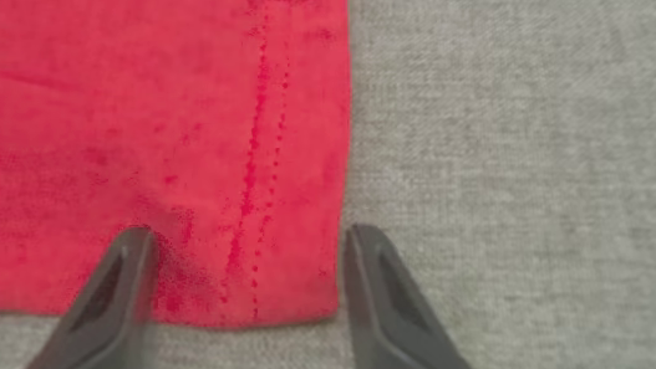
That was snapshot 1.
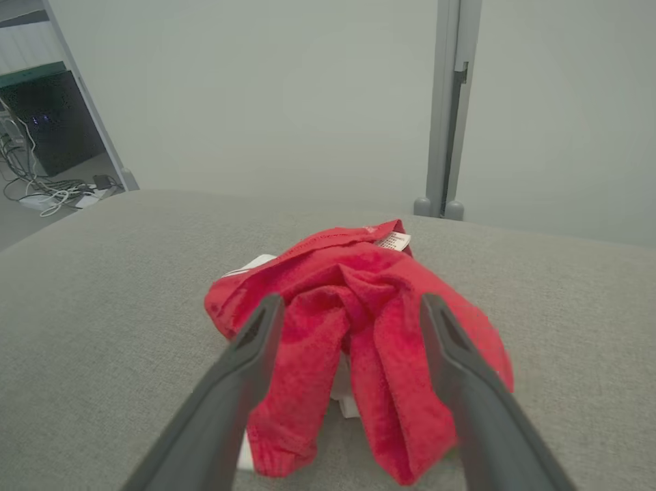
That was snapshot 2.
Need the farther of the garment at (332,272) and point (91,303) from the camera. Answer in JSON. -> {"estimate": "point (91,303)"}
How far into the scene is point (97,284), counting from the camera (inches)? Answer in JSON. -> {"estimate_in": 15.0}
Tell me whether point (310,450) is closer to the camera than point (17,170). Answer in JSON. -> {"estimate": true}
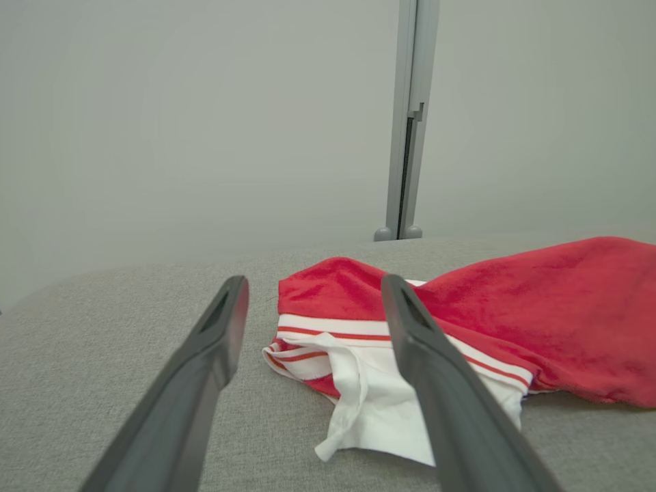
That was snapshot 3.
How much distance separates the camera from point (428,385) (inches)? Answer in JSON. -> {"estimate_in": 2.8}
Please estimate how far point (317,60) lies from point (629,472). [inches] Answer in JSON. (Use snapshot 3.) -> {"estimate_in": 26.5}
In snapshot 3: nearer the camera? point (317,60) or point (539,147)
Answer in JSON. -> {"estimate": "point (317,60)"}
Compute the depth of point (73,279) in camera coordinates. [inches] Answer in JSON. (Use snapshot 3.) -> {"estimate_in": 16.9}
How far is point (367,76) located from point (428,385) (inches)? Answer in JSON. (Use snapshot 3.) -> {"estimate_in": 26.5}
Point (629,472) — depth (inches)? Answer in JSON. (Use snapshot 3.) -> {"estimate_in": 6.8}
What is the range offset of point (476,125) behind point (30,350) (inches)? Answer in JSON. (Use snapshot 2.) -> {"estimate_in": 13.0}
